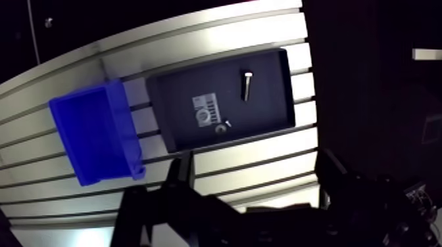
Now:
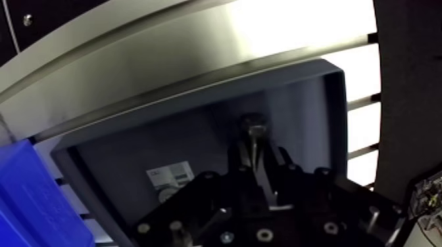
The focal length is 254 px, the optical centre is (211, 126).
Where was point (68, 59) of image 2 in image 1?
[159, 36]
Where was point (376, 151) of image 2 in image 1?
[314, 101]
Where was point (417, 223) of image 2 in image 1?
hidden
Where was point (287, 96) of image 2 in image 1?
[263, 63]
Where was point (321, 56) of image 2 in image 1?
[280, 47]
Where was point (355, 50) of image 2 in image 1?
[297, 45]
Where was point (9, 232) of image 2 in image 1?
[81, 145]
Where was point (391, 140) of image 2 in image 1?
[363, 153]
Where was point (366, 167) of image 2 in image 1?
[309, 110]
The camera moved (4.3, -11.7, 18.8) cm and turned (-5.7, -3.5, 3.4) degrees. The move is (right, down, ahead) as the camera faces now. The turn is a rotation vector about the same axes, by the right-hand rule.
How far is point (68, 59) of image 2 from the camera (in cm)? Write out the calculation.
Same point in image 1: (159, 36)
Lens distortion: too large to triangulate
Estimated depth ≈ 16.3 cm
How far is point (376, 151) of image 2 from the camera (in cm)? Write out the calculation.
Same point in image 1: (314, 101)
Lens distortion: too large to triangulate
Estimated depth ≈ 19.9 cm
